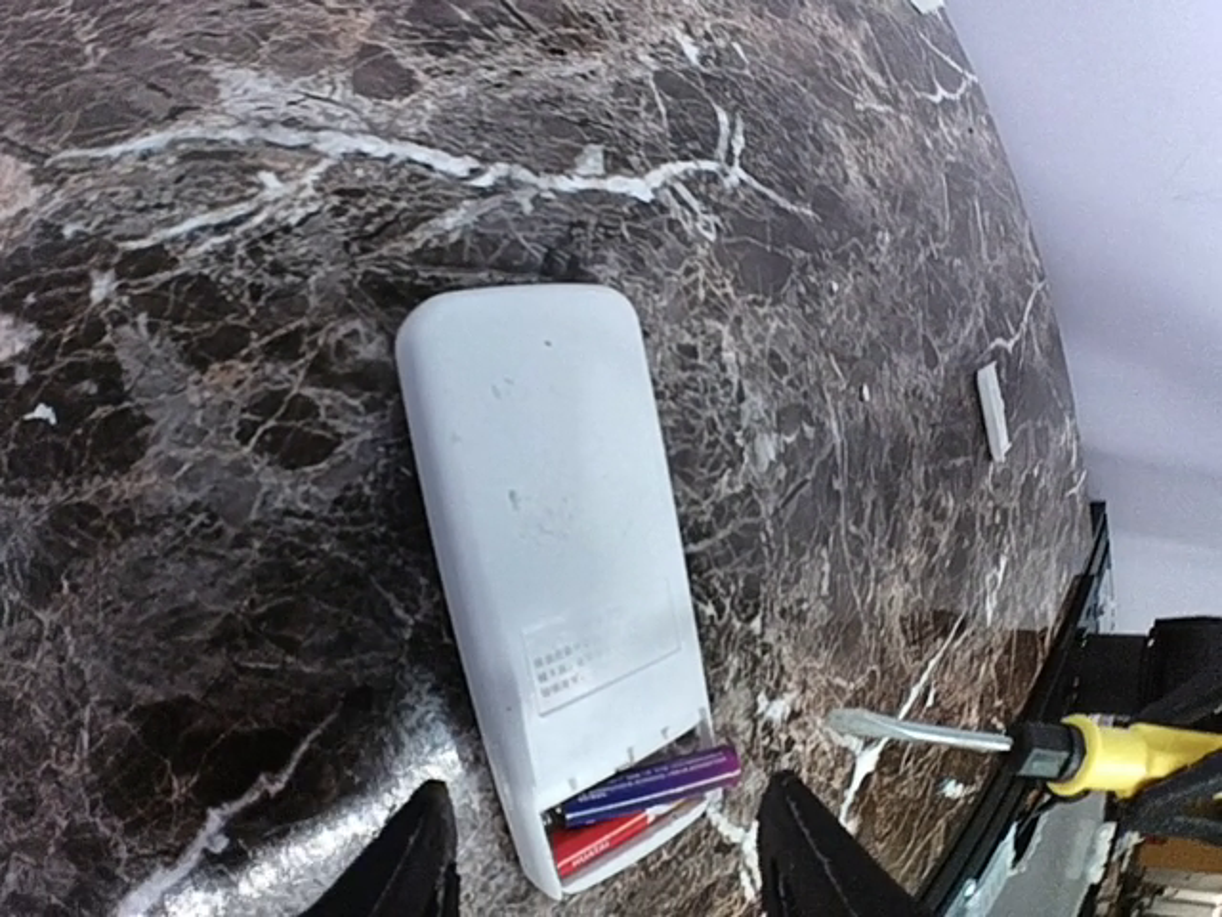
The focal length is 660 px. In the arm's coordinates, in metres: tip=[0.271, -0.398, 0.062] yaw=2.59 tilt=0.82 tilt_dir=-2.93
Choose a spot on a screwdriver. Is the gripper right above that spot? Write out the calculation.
Screwdriver: pixel (1083, 755)
Spot straight below the gripper: (513, 758)
Gap right in the picture ≈ 0.097 m
Gap up in the picture ≈ -0.012 m
Picture right, in the arm's axes = (cos(yaw), sin(yaw)) = (cos(2.59), sin(2.59)) = (-0.852, 0.524)
Picture up, in the arm's axes = (-sin(yaw), cos(yaw)) = (-0.524, -0.852)
Move = gap right × picture right + gap up × picture up = 0.097 × (-0.852, 0.524) + (-0.012) × (-0.524, -0.852) = (-0.076, 0.061) m
Target = tip + move = (0.271, -0.398) + (-0.076, 0.061) = (0.195, -0.337) m
Distance to move = √((-0.076)² + 0.061²) = 0.097 m
Lined up (within 0.02 m)? 0.097 ≥ 0.02, so no
